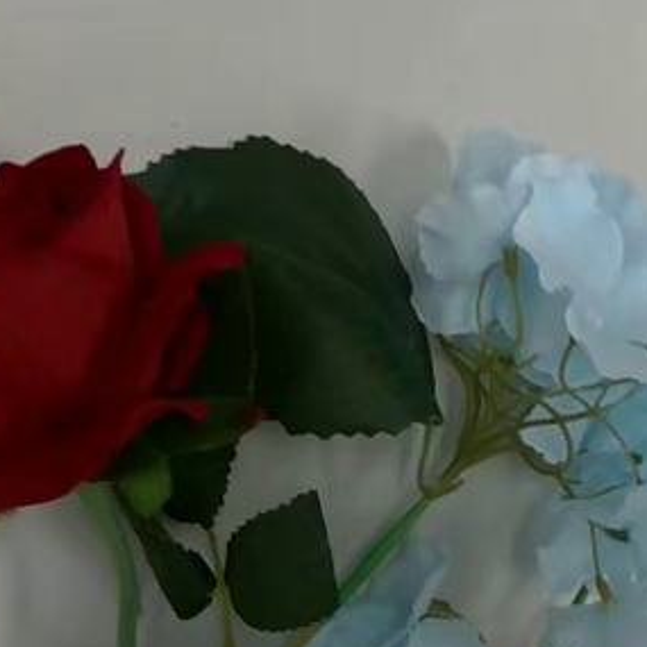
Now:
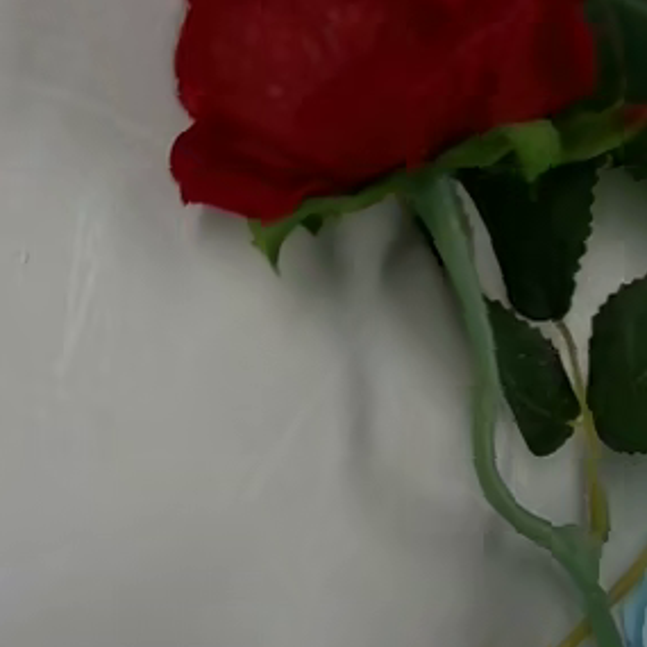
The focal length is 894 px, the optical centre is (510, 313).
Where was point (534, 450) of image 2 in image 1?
[182, 616]
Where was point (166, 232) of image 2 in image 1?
out of view
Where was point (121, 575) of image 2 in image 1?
out of view
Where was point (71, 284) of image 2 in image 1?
out of view
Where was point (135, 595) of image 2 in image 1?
out of view
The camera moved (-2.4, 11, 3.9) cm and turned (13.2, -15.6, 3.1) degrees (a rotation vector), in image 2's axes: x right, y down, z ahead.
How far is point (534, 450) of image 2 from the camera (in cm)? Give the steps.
In image 1: (182, 616)
Lens distortion: small
With the camera's turn undone = (182, 616) rotated by (-13.2, 15.6, -3.1) degrees = (442, 855)
Parallax in y = 855 − 450 = 405 px
Pixels from centre = 855 − 313 = 542 px
Depth = (focal length × move down − pixels from centre × move ahead) ÷ parallax = (894 × 11 − 542 × 3.9) ÷ 405 = (9834 − 2113.8) ÷ 405 = 7720.2 ÷ 405 = 19.1 cm
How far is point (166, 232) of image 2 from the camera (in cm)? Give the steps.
In image 1: out of view, so can't triangulate
Depth by eye ≈ 17.5 cm
